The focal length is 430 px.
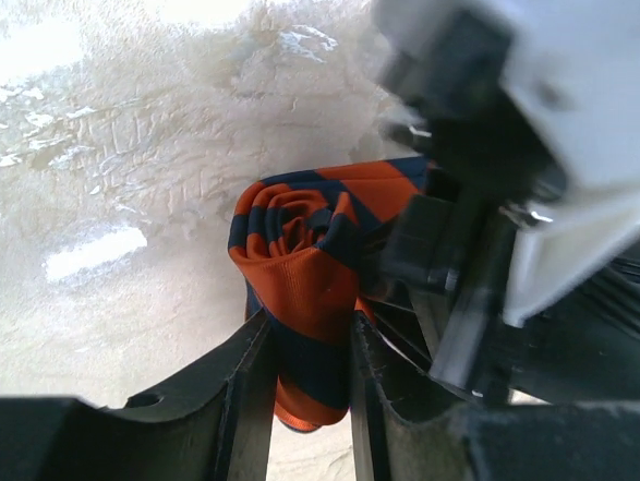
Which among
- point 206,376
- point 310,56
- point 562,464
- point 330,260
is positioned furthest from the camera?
point 310,56

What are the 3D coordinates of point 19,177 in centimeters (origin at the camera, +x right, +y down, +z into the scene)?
(-11.4, -2.4, 16.4)

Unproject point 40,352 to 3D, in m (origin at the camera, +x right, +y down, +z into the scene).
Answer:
(-0.125, 0.050, 0.193)

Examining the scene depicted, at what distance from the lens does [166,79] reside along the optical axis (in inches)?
6.53

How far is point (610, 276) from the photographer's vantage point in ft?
0.323

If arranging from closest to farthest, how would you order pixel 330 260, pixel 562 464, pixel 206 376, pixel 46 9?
1. pixel 562 464
2. pixel 206 376
3. pixel 330 260
4. pixel 46 9

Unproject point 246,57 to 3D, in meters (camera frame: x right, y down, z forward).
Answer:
(-0.029, -0.073, 0.171)

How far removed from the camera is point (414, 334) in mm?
160

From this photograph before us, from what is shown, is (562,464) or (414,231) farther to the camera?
(414,231)

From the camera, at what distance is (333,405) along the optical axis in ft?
0.424

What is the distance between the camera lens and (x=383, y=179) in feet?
0.634

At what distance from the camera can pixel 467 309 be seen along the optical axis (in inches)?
3.57

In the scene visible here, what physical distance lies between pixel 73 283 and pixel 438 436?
187 mm

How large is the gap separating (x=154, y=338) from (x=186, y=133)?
9.9 centimetres

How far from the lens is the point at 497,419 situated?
1.27 inches

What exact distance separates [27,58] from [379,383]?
0.161 meters

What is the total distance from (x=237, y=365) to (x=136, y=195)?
114mm

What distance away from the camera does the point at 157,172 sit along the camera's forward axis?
7.01 inches

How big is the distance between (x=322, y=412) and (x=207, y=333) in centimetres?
10.2

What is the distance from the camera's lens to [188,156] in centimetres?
17.9

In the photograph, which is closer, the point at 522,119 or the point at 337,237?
the point at 522,119

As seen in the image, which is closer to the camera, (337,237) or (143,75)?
(337,237)

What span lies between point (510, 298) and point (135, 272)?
160mm
